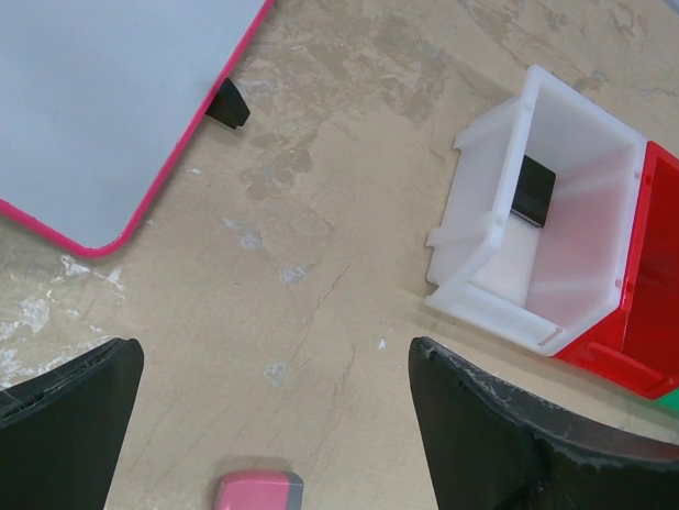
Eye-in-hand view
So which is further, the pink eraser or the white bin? white bin
